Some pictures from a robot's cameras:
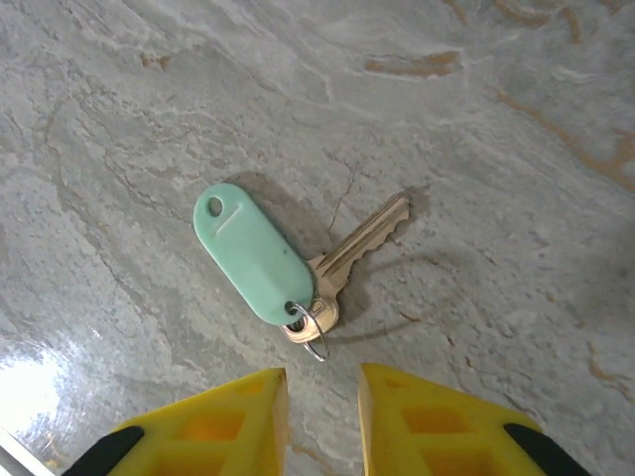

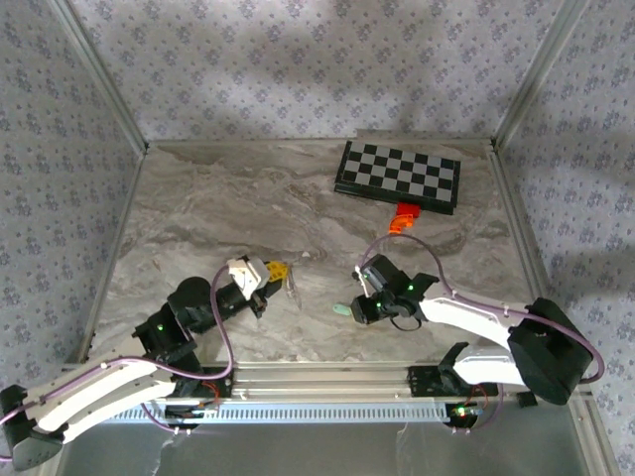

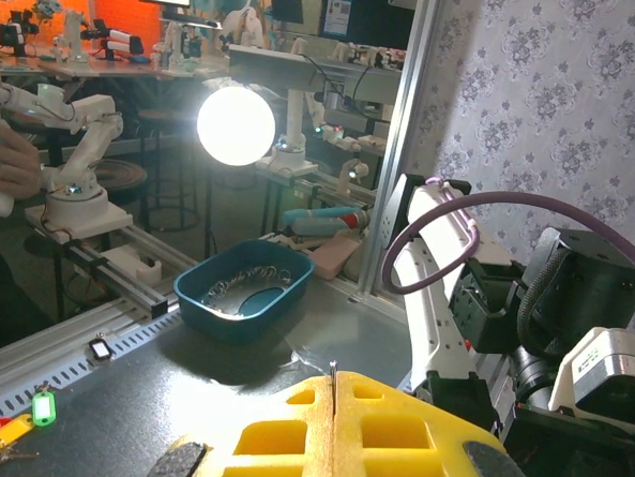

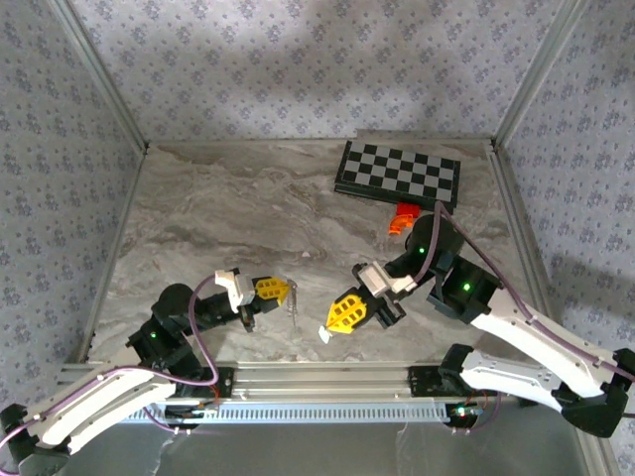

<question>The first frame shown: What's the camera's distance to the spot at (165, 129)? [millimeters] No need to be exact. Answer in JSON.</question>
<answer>{"result_mm": 124}</answer>
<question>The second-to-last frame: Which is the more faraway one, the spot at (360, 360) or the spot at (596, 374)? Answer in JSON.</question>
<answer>{"result": "spot at (360, 360)"}</answer>
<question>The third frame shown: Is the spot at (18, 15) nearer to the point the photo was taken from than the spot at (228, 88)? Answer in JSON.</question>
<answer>{"result": false}</answer>
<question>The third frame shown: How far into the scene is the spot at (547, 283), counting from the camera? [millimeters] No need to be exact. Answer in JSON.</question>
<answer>{"result_mm": 268}</answer>
